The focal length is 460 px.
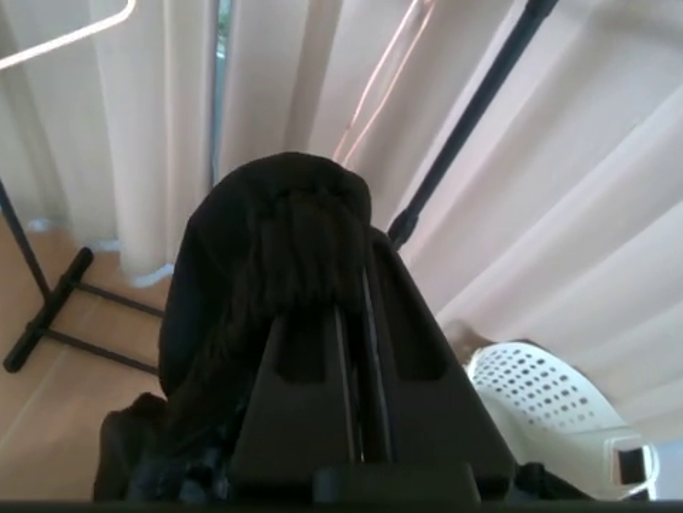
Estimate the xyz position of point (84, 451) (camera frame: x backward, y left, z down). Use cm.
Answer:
(-107.9, 63.9, 48.4)

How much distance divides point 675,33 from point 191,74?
0.698 m

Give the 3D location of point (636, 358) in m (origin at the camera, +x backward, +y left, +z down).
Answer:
(-1.089, -0.672, 0.233)

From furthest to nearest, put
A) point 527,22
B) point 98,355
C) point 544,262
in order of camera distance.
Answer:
1. point 98,355
2. point 544,262
3. point 527,22

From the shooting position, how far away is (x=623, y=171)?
2.378ft

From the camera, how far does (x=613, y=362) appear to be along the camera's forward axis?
1.132 metres

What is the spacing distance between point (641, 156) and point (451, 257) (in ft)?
1.290

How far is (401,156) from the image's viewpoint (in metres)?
0.809

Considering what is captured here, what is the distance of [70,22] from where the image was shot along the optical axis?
77.9cm

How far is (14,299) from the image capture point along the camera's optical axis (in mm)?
1230

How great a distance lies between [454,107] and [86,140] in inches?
32.79

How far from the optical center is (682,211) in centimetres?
74.3

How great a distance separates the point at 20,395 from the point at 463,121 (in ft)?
4.039

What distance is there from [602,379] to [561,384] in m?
0.100

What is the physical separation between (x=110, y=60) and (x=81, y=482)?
37.57 inches

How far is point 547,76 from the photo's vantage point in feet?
2.124

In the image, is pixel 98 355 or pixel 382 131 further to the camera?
pixel 98 355

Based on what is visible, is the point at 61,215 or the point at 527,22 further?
the point at 61,215

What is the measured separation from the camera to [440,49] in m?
0.651

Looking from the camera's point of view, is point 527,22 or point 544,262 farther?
point 544,262

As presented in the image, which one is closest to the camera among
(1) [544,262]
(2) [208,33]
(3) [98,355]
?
(2) [208,33]

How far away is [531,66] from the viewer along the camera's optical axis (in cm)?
63.7

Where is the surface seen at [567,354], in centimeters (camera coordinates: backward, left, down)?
(-116.7, -55.3, 24.2)
